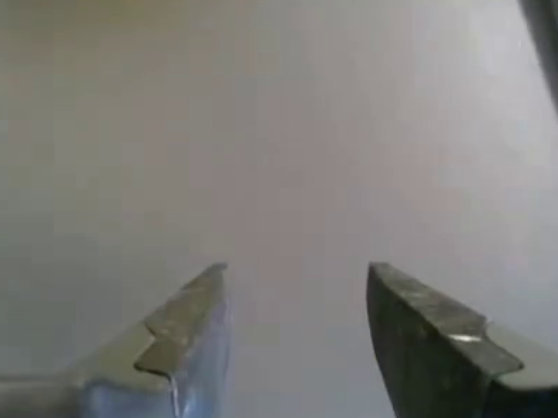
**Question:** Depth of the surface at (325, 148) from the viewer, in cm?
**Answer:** It's 22.2cm away.

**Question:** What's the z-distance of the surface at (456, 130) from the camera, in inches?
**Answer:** Estimated at 10.5in.

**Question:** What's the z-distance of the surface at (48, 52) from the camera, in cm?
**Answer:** Roughly 16.7cm.

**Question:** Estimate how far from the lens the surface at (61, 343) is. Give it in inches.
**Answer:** Somewhere near 6.3in.

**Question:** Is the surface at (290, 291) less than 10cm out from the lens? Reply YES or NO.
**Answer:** NO

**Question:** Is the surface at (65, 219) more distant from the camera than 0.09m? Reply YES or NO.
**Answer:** YES

